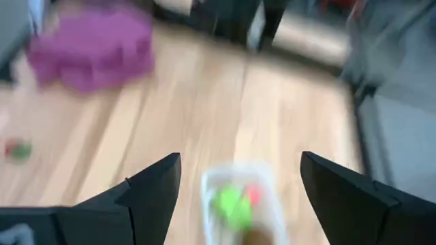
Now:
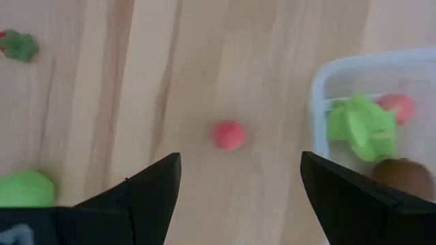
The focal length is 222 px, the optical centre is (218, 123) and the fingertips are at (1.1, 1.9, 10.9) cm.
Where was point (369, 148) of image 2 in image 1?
[235, 220]
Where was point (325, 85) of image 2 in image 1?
[207, 181]
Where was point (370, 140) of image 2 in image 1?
[235, 215]
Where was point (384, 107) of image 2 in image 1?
[242, 195]
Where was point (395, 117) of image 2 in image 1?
[249, 202]
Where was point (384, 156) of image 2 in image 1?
[246, 227]
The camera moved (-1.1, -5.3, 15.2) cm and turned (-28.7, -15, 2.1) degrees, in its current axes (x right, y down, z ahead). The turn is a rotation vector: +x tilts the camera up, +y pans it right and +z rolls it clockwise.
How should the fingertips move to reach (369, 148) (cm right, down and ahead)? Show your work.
Same point in image 1: (235, 220)
Lens distortion: small
Without the rotation = (235, 220) rotated by (28.7, 15, -2.1) degrees = (295, 103)
Shift in x = 295 - 369 = -74 px
Pixels from centre = 295 - 218 = 77 px
Depth = (focal length × move right - pixels from centre × move ahead) / shift = (222 × (-1.1) - 77 × 15.2) / (-74) = (-244.2 - 1170.4) / (-74) = -1414.6 / (-74) = 19.1 cm
Right of the camera ≈ 13.2 cm
Down from the camera ≈ 2.2 cm
From the fingertips = (right, down, depth) - fingertips = (13.2, 2.2, 19.1) - (1.1, 1.9, 10.9) = (12.1, 0.3, 8.2) cm
Between the fingers? no
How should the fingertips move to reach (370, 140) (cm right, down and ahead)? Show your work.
Same point in image 1: (235, 215)
Lens distortion: small
Without the rotation = (235, 215) rotated by (28.7, 15, -2.1) degrees = (295, 98)
Shift in x = 295 - 370 = -75 px
Pixels from centre = 295 - 218 = 77 px
Depth = (focal length × move right - pixels from centre × move ahead) / shift = (222 × (-1.1) - 77 × 15.2) / (-75) = (-244.2 - 1170.4) / (-75) = -1414.6 / (-75) = 18.9 cm
Right of the camera = (x - centre x) × depth / focal length = (370 - 218) × 18.9 / 222 = 12.9 cm
Down from the camera = (y - centre y) × depth / focal length = (140 - 123) × 18.9 / 222 = 1.4 cm
From the fingertips = (right, down, depth) - fingertips = (12.9, 1.4, 18.9) - (1.1, 1.9, 10.9) = (11.8, -0.5, 8.0) cm
Between the fingers? no
